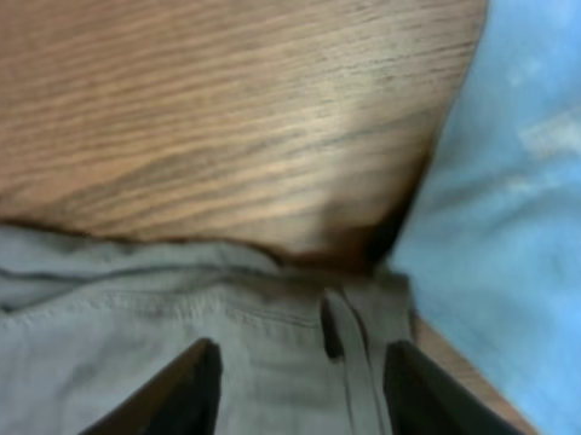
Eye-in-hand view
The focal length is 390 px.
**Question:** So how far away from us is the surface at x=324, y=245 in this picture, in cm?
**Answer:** Approximately 16.6cm.

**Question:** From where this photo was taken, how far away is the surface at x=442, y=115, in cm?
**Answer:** Approximately 14.4cm.

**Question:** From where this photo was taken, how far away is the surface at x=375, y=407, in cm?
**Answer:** Approximately 17.1cm.

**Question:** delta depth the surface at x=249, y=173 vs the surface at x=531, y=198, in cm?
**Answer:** Approximately 3.5cm.

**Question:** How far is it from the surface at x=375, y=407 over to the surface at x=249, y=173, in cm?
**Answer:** Approximately 11.6cm.

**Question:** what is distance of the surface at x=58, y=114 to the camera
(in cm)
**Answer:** Approximately 18.1cm.

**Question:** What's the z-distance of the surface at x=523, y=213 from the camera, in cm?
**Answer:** Approximately 13.3cm.

